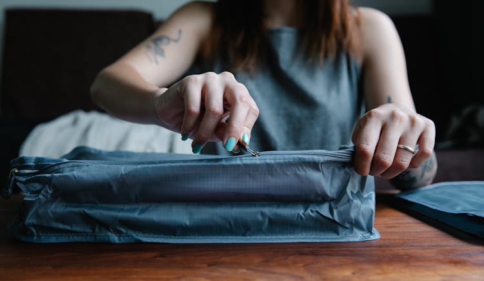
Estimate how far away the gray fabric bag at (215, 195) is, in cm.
37.9
